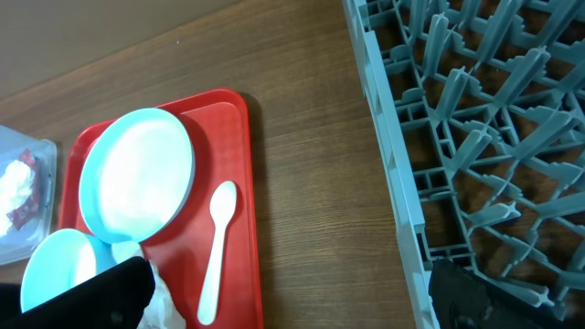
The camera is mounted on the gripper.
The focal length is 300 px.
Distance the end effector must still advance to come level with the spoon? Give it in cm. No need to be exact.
22 cm
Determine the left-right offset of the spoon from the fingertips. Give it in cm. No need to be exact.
8 cm to the left
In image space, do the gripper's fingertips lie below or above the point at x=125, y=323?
above
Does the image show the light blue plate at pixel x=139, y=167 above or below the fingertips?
above
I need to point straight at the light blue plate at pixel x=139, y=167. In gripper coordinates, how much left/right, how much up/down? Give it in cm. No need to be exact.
21 cm to the left, 10 cm down
